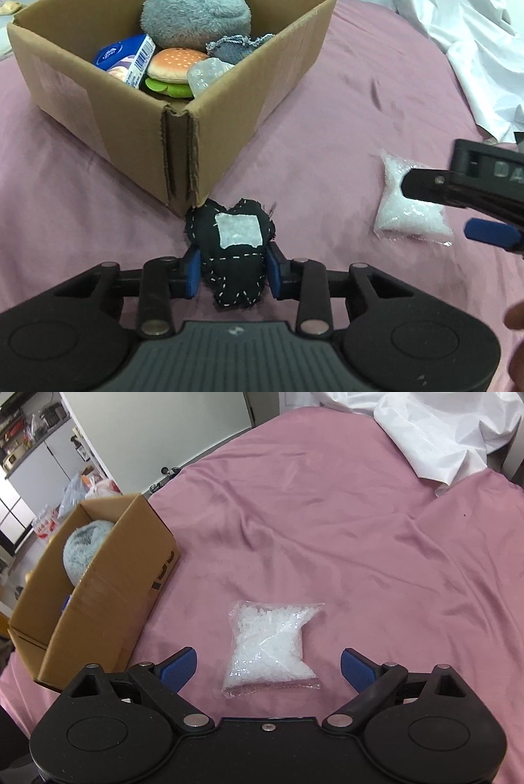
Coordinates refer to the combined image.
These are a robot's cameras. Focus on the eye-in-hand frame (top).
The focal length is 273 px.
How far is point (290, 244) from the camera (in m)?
0.164
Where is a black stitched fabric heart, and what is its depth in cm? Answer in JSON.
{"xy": [234, 249], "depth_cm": 13.1}
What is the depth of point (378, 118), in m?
0.237
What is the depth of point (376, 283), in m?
0.082
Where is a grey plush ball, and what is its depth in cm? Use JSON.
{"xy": [198, 9], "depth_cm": 17.5}
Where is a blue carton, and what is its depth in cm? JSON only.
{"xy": [127, 60], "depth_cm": 16.7}
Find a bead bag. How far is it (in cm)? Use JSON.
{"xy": [410, 209], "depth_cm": 16.2}
